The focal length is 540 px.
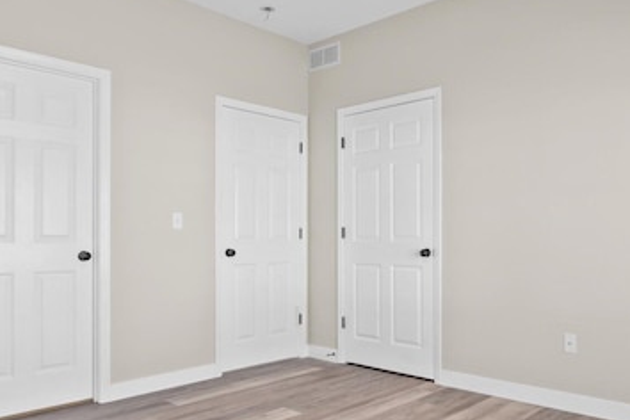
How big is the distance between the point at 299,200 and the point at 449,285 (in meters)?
1.73

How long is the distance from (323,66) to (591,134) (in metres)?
2.59

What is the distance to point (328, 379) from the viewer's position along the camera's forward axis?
4.10m

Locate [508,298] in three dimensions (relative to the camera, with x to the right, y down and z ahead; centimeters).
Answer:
(132, 60, 350)

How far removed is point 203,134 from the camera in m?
4.44

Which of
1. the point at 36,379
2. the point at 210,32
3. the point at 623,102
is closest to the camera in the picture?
the point at 623,102

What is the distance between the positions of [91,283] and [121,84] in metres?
1.38

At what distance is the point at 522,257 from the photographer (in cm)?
344

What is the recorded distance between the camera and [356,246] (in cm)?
459

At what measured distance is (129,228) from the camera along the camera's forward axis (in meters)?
4.01

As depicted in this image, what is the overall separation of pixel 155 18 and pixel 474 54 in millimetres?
2320

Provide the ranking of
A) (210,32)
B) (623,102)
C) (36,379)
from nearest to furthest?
(623,102)
(36,379)
(210,32)

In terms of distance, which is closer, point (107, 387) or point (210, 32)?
point (107, 387)

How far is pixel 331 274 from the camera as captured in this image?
480cm

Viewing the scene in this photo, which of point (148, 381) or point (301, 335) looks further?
point (301, 335)

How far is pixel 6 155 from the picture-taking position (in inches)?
141

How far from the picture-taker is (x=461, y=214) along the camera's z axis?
150 inches

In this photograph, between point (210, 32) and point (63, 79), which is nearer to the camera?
point (63, 79)

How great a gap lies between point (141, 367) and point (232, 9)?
279 centimetres

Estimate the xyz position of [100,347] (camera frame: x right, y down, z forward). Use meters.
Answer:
(-1.40, 0.93, 3.81)

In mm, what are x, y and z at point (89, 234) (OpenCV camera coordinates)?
(-1467, 174, 3865)

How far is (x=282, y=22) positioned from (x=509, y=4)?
74.6 inches

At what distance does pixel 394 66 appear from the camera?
4.37 meters
